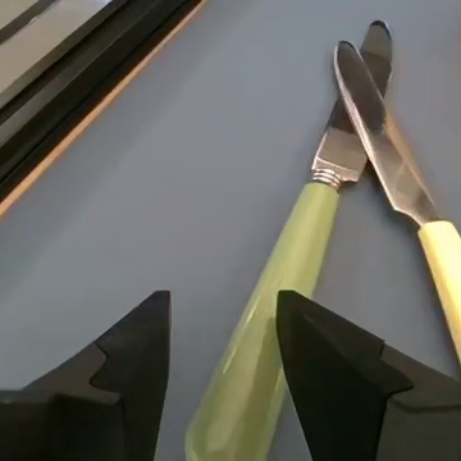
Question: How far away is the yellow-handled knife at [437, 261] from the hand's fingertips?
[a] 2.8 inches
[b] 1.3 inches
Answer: a

